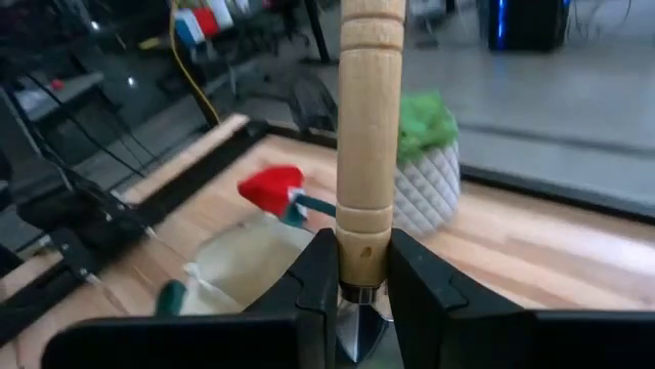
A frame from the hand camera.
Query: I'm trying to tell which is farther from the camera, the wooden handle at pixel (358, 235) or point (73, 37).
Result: point (73, 37)
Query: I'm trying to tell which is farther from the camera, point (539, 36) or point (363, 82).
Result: point (539, 36)
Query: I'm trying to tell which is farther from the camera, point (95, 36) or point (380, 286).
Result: point (95, 36)
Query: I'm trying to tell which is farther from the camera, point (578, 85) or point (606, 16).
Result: point (606, 16)
